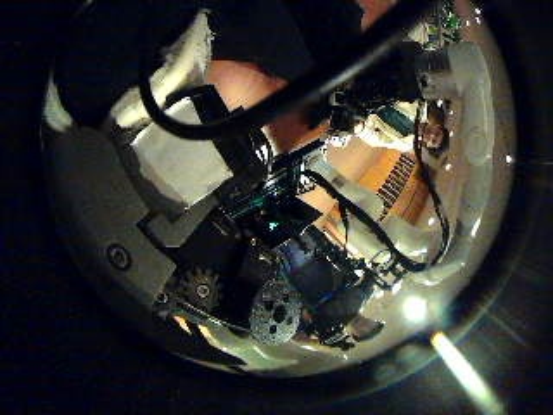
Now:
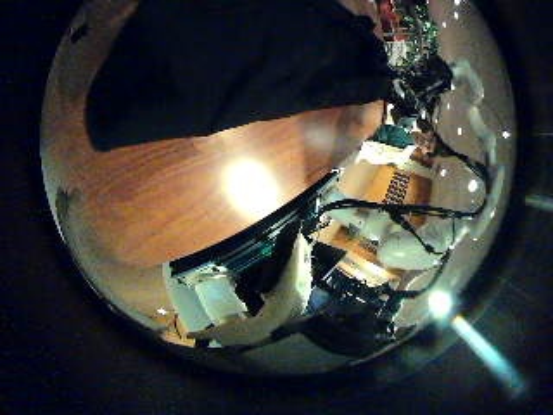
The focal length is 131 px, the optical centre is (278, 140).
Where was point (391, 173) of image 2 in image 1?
[398, 154]
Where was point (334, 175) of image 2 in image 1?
[320, 146]
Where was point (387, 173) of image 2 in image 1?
[394, 153]
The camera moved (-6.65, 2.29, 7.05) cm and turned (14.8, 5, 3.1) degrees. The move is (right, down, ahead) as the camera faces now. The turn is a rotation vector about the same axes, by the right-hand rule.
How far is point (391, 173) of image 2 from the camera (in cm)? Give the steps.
Same point in image 1: (398, 154)
Lens distortion: too large to triangulate
Estimated depth ≈ 381.6 cm
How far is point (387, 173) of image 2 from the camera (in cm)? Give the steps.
Same point in image 1: (394, 153)
Lens distortion: too large to triangulate
Estimated depth ≈ 388.7 cm
